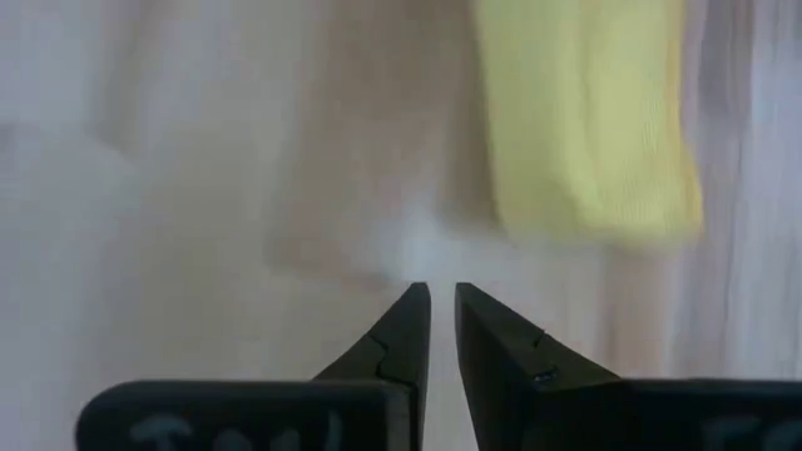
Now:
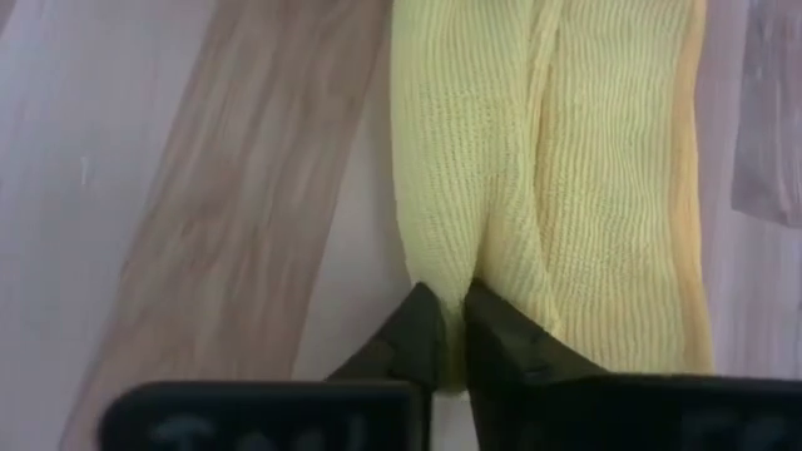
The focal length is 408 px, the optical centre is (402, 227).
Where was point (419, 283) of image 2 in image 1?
on the gripper
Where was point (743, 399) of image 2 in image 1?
on the gripper
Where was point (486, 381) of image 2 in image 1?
on the gripper
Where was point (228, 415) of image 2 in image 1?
on the gripper
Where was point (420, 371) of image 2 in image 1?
on the gripper
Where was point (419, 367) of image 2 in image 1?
on the gripper
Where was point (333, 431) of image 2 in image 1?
on the gripper
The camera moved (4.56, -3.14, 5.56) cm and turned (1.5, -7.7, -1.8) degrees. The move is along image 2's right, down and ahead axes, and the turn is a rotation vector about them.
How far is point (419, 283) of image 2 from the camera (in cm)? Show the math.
In image 1: it moves with the camera, so can't triangulate
Estimated depth ≈ 9.3 cm
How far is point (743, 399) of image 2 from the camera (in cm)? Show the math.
In image 1: it moves with the camera, so can't triangulate
Estimated depth ≈ 3.5 cm
